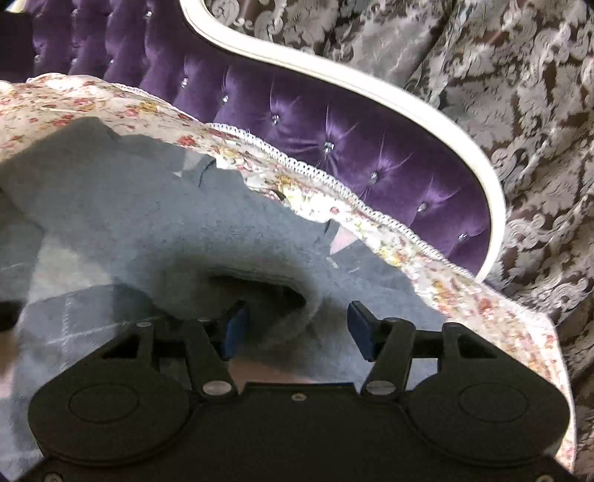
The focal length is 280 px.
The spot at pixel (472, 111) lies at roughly 37.7 centimeters from the camera.
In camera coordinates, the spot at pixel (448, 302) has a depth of 30.4 centimeters.
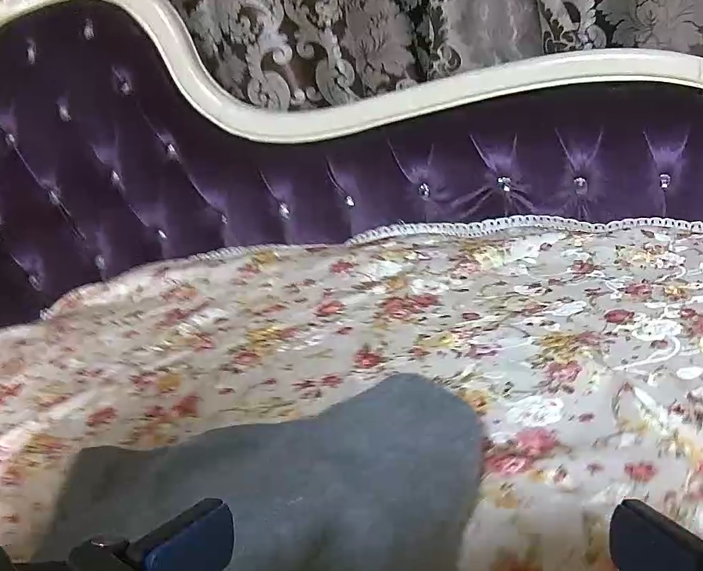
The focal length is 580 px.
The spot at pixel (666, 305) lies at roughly 39.7 centimeters from the camera.
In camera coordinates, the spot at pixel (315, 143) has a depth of 73.3 centimeters.
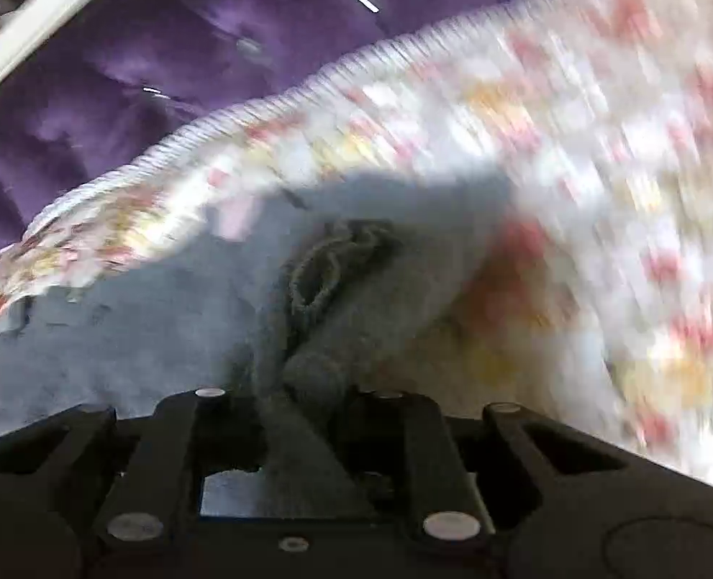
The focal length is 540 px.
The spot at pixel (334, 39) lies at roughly 36.7 centimeters from the camera.
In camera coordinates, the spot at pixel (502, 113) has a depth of 25.6 centimeters.
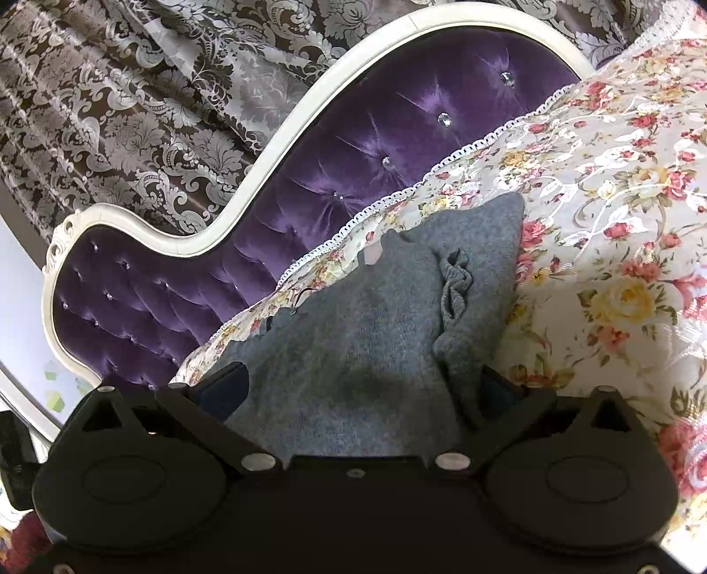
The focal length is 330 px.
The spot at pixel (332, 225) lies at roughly 45.9 centimeters from the camera.
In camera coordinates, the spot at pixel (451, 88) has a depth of 32.7 centimeters.
